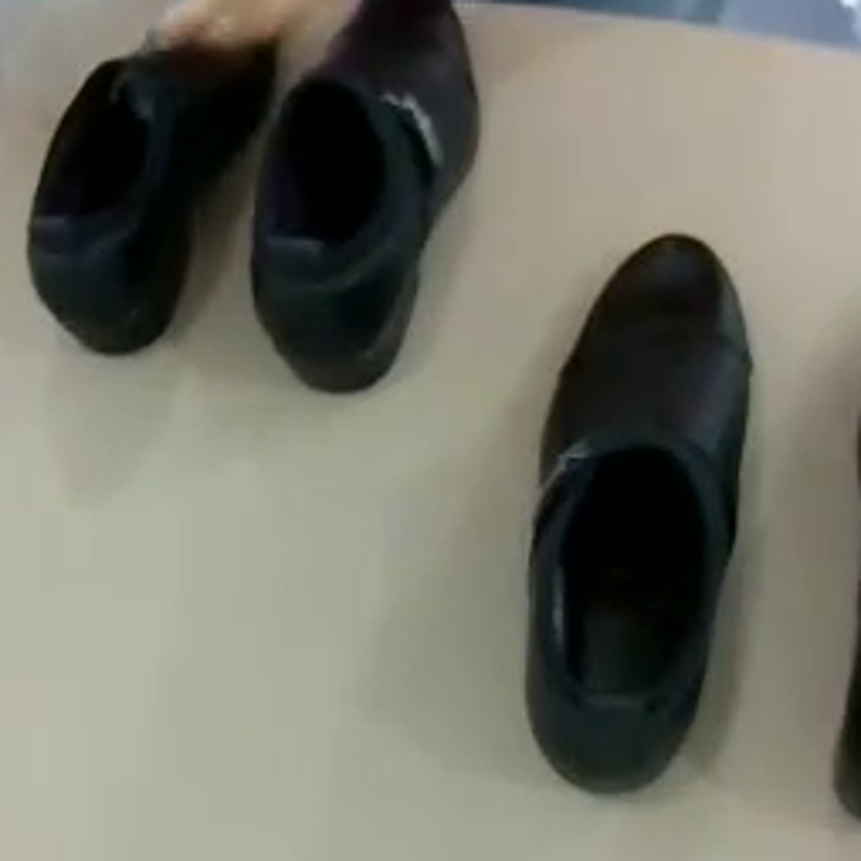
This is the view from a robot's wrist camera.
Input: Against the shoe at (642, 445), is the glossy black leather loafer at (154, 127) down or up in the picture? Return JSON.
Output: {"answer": "up"}
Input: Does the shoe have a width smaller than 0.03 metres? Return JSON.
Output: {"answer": false}
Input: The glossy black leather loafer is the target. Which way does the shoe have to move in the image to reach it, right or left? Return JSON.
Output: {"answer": "left"}
